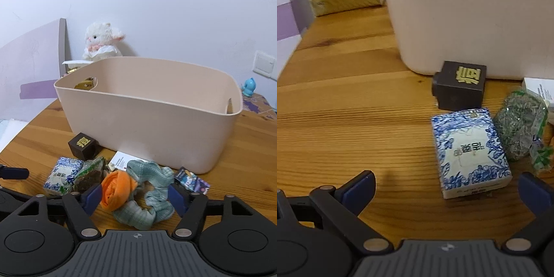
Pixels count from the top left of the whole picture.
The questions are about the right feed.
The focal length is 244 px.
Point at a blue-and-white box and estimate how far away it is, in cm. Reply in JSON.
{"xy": [471, 152], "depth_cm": 16.5}
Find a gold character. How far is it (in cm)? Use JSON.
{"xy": [468, 75], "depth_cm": 20.1}
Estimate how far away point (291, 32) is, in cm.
48.9
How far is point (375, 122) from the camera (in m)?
0.214
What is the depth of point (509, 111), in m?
0.179
